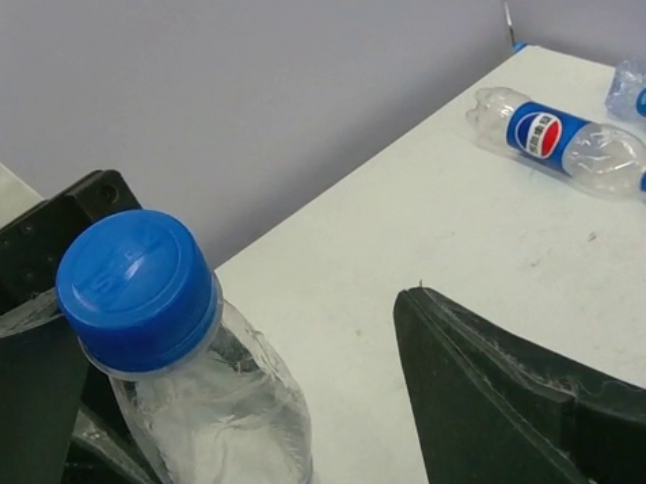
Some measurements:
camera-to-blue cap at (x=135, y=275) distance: 11.4 cm
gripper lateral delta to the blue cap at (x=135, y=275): 2.0 cm to the left
